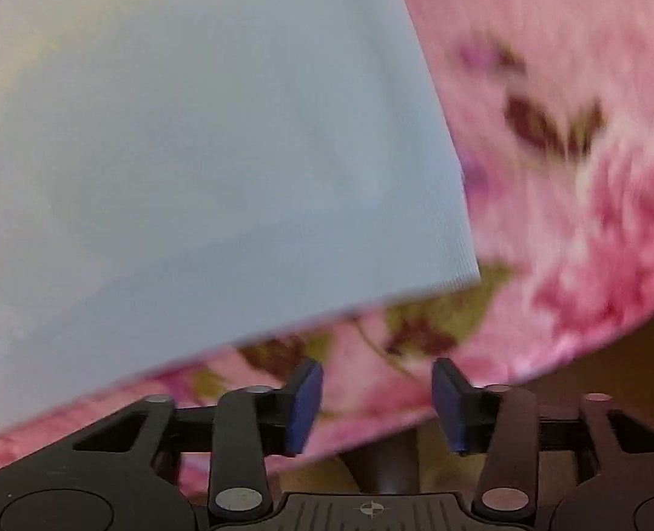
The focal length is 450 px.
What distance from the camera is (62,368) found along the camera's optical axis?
293 mm

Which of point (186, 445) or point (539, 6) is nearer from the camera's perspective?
point (186, 445)

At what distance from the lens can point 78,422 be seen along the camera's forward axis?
0.939 ft

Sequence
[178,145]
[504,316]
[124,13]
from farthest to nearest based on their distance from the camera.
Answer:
[124,13], [178,145], [504,316]

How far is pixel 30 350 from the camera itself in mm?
300

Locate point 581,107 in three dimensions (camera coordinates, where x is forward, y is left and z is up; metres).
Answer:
(0.260, -0.171, 0.108)

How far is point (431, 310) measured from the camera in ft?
0.844

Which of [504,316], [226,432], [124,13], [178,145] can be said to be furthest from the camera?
[124,13]

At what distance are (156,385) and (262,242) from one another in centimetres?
11.9

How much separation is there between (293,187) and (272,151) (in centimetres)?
3.1

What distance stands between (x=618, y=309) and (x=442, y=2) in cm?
25.4

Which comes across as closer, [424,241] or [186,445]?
[186,445]

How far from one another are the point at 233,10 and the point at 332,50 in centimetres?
9.8

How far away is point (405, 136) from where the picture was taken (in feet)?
0.908

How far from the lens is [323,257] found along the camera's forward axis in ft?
0.884

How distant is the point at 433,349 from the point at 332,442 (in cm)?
8.5

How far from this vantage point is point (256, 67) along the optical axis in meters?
0.307

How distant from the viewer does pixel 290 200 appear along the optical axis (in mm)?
282

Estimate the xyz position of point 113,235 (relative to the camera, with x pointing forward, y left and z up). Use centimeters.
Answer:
(29.9, 15.3, 2.1)

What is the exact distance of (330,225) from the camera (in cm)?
27.3

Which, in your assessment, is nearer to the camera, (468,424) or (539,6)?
(468,424)

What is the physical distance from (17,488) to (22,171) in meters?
0.365

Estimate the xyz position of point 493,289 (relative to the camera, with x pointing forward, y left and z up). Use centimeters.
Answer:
(25.4, -9.7, -1.4)
